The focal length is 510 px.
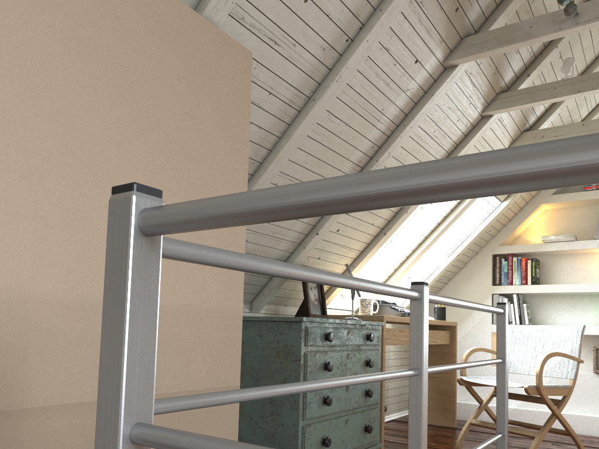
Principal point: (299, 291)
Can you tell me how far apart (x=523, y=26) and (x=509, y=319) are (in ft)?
8.70

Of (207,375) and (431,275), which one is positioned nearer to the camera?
(207,375)

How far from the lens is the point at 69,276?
105 centimetres

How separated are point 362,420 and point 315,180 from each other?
2415 millimetres

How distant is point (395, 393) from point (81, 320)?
3.58 m

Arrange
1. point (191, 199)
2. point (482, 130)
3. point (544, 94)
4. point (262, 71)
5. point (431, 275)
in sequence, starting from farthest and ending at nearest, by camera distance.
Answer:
point (431, 275) > point (482, 130) > point (544, 94) > point (262, 71) > point (191, 199)

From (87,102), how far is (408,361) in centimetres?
388

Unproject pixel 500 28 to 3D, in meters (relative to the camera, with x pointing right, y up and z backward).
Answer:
(0.82, 1.07, -2.09)

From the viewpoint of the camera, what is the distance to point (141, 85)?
1.21m

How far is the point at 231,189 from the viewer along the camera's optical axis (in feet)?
4.81

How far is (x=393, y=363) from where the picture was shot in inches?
170

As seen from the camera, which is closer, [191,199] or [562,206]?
[191,199]

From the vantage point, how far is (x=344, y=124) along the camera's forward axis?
2146 millimetres

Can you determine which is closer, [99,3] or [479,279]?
[99,3]

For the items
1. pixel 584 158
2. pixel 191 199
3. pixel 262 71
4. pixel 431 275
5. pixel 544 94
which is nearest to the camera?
pixel 584 158

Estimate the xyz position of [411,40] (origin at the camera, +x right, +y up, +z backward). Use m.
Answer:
(0.44, 0.98, -2.01)

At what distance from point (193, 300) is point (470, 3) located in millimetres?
1670

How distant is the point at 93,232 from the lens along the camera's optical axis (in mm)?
1102

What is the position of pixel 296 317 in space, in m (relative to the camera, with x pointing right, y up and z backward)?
(-0.01, -0.11, -2.20)

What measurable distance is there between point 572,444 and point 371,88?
275cm

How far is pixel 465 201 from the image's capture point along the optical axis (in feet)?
11.1

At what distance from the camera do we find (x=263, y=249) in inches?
97.7

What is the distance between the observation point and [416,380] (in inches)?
44.5
